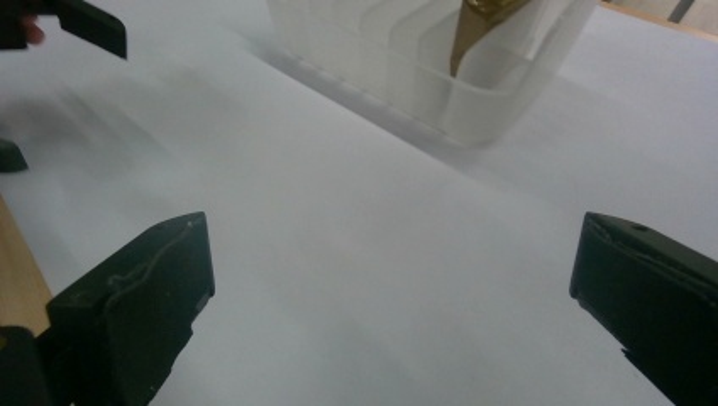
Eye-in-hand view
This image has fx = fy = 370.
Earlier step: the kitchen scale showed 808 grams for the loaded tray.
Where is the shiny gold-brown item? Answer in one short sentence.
It is in the translucent container.
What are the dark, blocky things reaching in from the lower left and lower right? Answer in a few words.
The gripper's fingers
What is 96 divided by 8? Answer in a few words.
12
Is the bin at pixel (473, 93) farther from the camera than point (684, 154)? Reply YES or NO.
NO
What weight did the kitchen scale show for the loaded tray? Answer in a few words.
808 grams
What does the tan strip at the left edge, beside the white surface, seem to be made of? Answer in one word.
Wood
